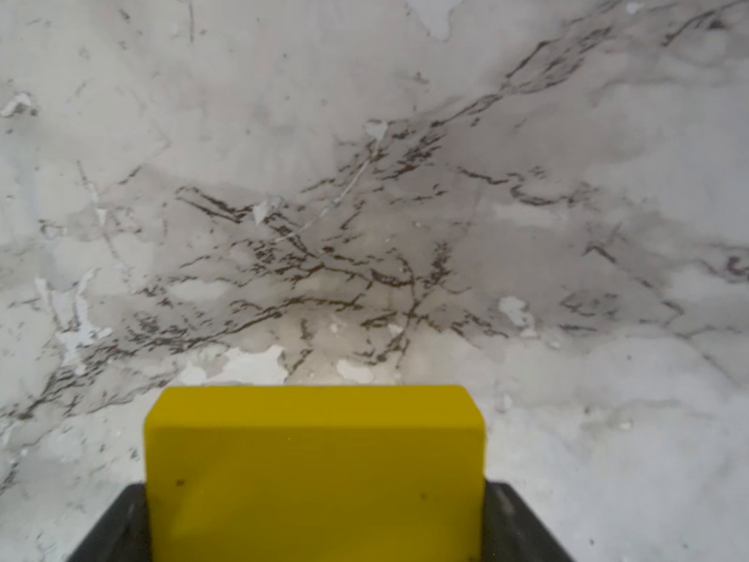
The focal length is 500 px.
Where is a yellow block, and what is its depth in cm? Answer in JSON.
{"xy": [298, 481], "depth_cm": 8.5}
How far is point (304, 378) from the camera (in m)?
0.144
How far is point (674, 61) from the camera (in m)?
0.124
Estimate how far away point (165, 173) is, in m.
0.147
